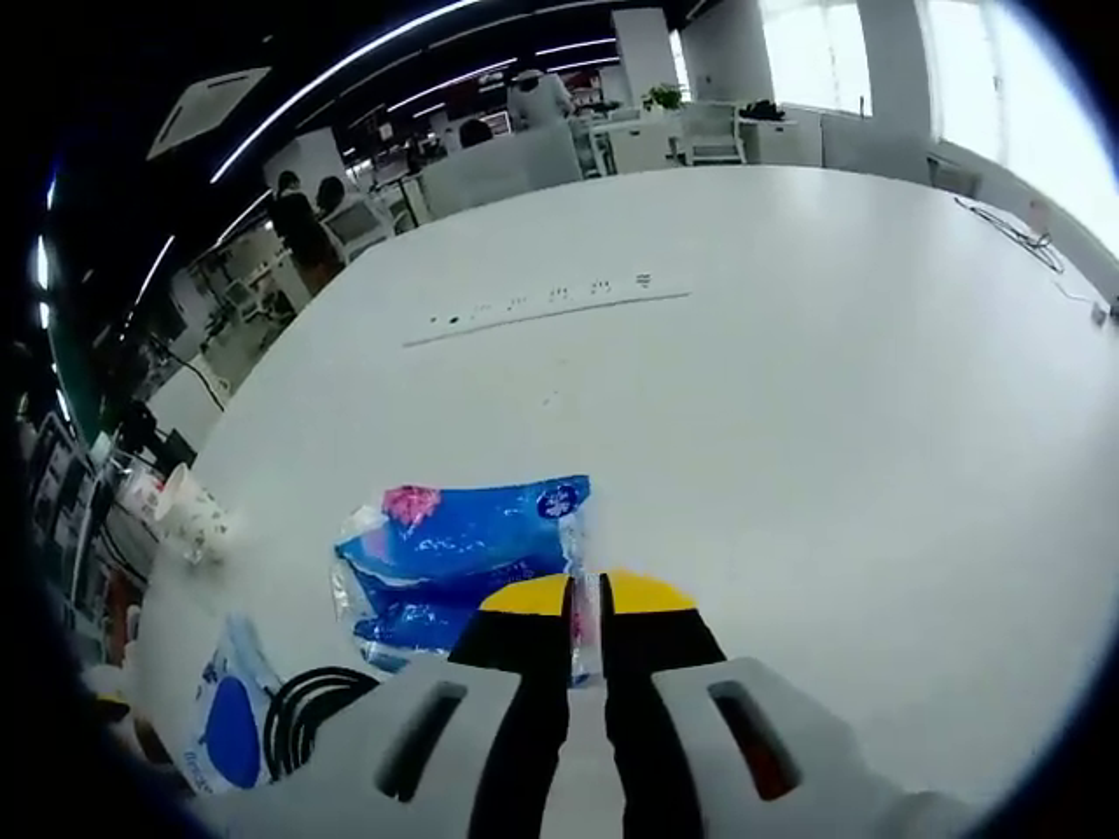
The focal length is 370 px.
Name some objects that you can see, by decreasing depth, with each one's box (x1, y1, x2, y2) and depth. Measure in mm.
1. white office chair: [680, 101, 745, 166], 2199 mm
2. white office chair: [322, 196, 395, 262], 2147 mm
3. blue and white packet: [332, 475, 591, 673], 167 mm

